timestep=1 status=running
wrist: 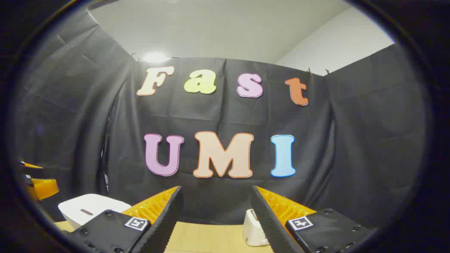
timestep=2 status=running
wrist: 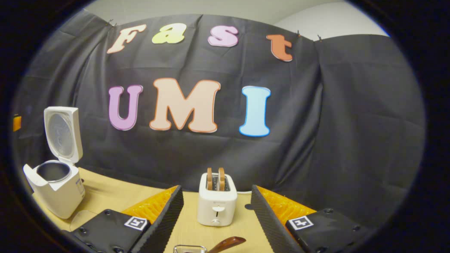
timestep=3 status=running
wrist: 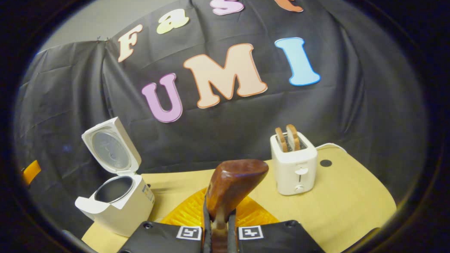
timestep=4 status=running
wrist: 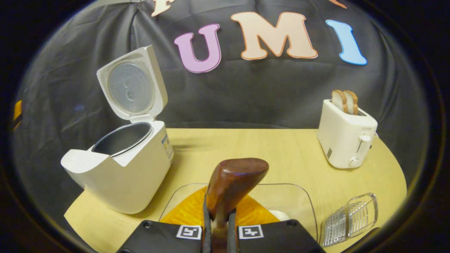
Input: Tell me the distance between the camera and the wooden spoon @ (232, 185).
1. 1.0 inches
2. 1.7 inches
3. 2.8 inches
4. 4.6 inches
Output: 3
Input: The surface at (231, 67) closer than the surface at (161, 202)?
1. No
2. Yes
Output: 1
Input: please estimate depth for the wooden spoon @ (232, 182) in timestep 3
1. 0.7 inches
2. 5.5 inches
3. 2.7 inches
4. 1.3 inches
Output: 3
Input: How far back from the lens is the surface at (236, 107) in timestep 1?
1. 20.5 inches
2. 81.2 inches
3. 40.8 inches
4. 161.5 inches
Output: 3
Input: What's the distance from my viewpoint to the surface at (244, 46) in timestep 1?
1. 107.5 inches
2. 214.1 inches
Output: 1
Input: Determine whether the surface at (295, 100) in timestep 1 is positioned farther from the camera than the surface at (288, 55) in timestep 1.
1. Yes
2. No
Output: 2
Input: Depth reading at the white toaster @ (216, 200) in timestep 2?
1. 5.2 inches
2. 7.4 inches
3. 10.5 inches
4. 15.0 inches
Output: 4
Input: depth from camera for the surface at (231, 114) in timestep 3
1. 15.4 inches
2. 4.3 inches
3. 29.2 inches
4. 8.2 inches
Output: 3
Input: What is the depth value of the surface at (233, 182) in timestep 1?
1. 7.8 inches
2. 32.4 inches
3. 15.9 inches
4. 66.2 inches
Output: 2
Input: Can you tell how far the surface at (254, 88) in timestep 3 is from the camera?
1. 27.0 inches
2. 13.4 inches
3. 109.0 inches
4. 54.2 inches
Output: 1
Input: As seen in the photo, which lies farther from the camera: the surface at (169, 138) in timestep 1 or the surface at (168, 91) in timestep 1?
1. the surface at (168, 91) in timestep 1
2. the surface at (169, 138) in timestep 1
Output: 1
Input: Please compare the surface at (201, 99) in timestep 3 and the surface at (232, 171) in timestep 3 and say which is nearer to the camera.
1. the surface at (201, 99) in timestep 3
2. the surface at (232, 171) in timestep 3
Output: 2
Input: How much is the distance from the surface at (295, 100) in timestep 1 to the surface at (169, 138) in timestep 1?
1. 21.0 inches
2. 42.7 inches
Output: 2
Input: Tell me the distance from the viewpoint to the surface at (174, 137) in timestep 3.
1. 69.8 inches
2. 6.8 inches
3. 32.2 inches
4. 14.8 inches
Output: 3
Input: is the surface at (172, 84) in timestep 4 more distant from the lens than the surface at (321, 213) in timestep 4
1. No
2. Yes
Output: 2
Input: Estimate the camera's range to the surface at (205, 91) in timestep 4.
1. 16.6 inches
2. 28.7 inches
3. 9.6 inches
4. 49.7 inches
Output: 2
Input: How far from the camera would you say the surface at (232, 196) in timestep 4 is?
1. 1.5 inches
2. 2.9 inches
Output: 2
